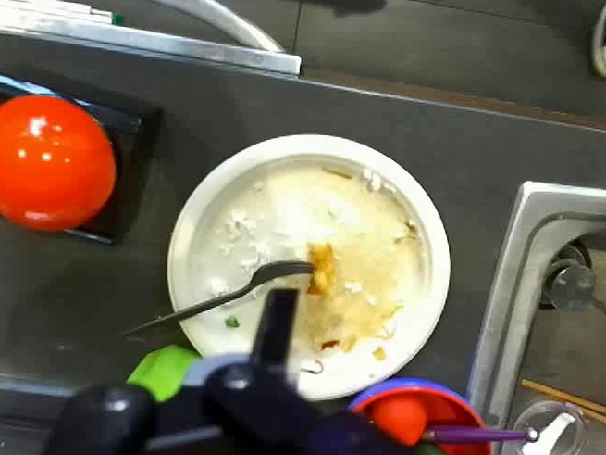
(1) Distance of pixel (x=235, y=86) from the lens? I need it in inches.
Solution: 20.9
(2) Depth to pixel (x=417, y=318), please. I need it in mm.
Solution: 562
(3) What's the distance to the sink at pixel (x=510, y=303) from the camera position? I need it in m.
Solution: 0.569
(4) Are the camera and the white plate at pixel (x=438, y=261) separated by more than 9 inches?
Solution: Yep.
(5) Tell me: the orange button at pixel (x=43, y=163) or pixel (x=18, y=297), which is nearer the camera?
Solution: orange button at pixel (x=43, y=163)
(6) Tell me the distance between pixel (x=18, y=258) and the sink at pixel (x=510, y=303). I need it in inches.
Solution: 16.0
